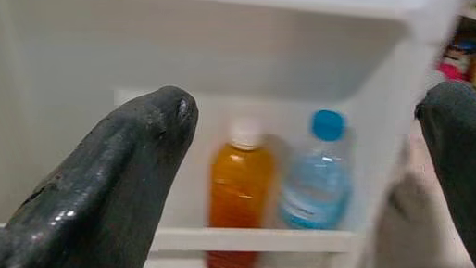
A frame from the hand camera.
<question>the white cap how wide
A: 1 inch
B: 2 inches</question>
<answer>A</answer>
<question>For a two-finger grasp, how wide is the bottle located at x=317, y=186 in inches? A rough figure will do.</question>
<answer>2 inches</answer>
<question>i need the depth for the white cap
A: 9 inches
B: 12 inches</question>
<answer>B</answer>
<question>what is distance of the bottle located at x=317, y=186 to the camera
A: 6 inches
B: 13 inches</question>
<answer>B</answer>
